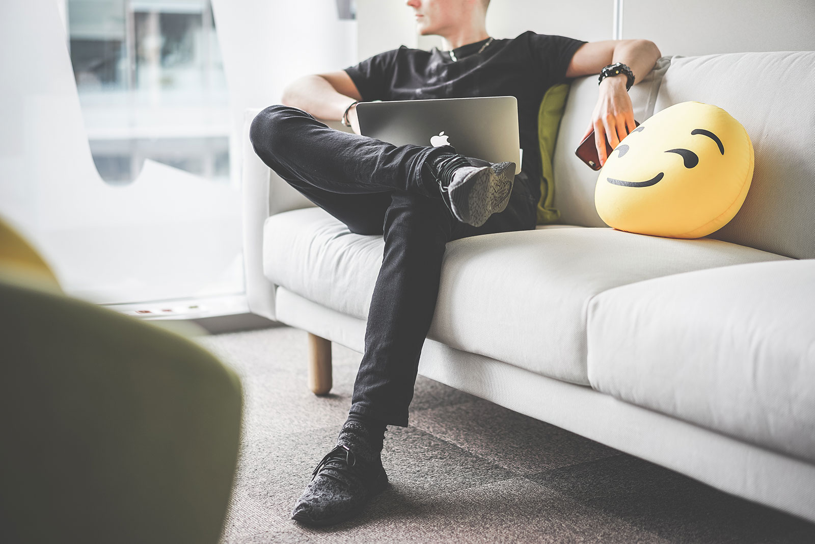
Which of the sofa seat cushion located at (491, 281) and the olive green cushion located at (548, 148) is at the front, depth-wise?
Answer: The sofa seat cushion.
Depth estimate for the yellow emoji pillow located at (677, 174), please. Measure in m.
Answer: Roughly 2.04m.
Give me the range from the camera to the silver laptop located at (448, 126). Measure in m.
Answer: Roughly 2.24m.
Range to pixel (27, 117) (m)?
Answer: Roughly 2.98m.
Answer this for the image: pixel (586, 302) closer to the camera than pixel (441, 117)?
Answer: Yes.
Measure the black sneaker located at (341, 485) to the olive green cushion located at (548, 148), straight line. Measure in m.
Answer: Roughly 1.03m.
